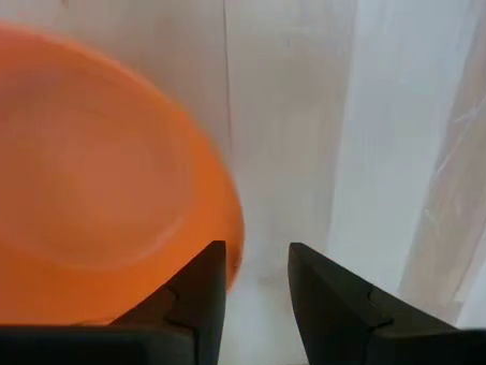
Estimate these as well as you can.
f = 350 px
### Compute the distance along the gripper's forward axis from the finger tips to the orange mini bowl at (52, 172). Roughly is fine.
Ignoring sideways offset, the orange mini bowl at (52, 172) is ahead of the fingertips along the tool axis by 3 centimeters.

### Tell me whether the orange mini bowl at (52, 172) is left or right of the end effector.
Relative to my fingers, the orange mini bowl at (52, 172) is on my left.

### What is the vertical displacement of the orange mini bowl at (52, 172) from the gripper axis in the gripper's frame? Roughly is fine.
In the end effector frame, the vertical misalignment between the approach axis and the orange mini bowl at (52, 172) is 2 centimeters up.

